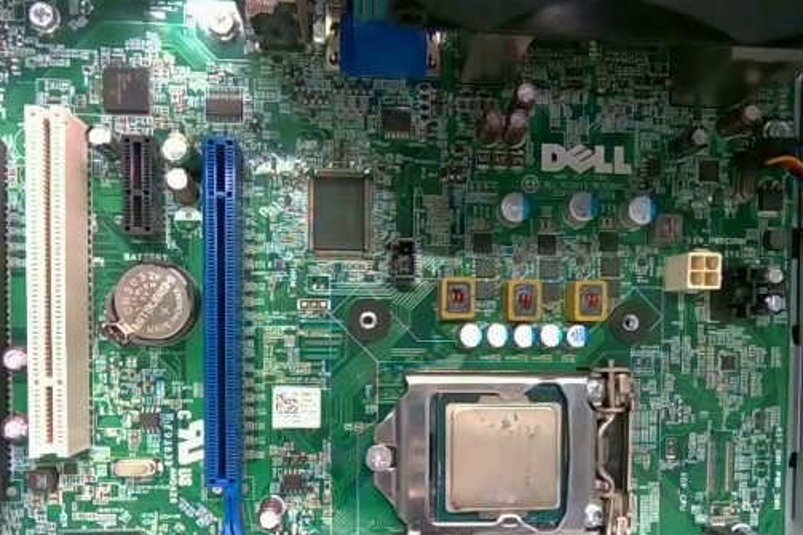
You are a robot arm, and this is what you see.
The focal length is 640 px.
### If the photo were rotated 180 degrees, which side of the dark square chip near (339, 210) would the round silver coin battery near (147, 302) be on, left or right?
right

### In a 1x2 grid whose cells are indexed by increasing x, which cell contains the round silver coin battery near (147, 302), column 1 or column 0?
column 0

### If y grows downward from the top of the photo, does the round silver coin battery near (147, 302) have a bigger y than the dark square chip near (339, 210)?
yes

